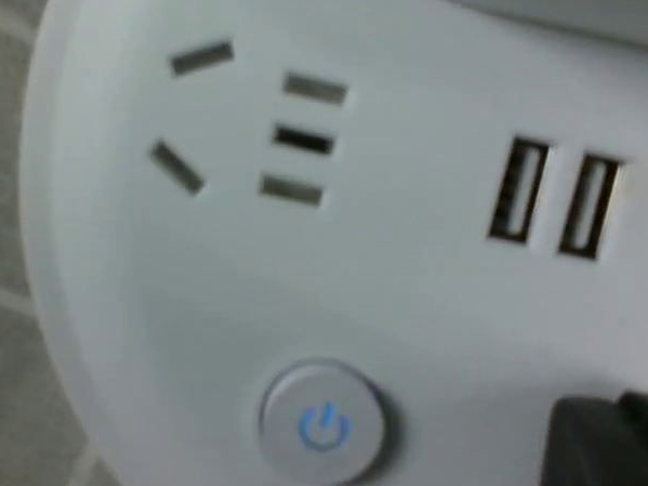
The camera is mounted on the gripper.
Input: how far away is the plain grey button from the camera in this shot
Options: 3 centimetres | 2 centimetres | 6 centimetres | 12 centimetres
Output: 12 centimetres
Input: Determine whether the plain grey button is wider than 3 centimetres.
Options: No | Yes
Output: No
